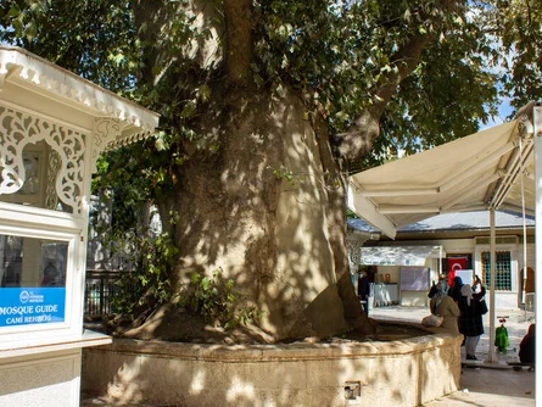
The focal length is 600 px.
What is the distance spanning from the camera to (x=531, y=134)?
5.98 meters

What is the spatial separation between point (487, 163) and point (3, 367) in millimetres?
5681

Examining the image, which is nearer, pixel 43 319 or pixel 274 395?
pixel 43 319

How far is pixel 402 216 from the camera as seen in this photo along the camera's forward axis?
36.3ft

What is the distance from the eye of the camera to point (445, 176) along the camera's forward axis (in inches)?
316

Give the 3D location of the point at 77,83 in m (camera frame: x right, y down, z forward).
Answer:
(-1.45, -0.90, 4.45)

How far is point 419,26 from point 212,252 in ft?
15.8

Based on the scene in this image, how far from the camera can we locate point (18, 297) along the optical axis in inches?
174

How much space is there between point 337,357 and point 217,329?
5.04 feet

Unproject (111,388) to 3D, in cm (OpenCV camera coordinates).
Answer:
(-181, 210, 673)

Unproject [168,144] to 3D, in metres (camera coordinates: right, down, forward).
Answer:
(-1.30, -0.75, 7.59)

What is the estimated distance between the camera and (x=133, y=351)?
6595mm

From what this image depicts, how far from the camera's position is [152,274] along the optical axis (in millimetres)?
7883

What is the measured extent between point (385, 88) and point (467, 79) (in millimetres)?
3179

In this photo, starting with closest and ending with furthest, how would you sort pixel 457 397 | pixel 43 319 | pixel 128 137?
pixel 43 319, pixel 128 137, pixel 457 397

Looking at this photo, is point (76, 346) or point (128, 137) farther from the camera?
point (128, 137)

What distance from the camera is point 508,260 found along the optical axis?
2584 centimetres

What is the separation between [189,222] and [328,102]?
110 inches

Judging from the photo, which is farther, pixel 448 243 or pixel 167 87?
pixel 448 243

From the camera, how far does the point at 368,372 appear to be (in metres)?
6.58

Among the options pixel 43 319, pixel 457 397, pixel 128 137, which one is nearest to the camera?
pixel 43 319

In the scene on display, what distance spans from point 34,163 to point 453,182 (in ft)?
16.9

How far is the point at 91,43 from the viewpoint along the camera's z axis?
10612 millimetres
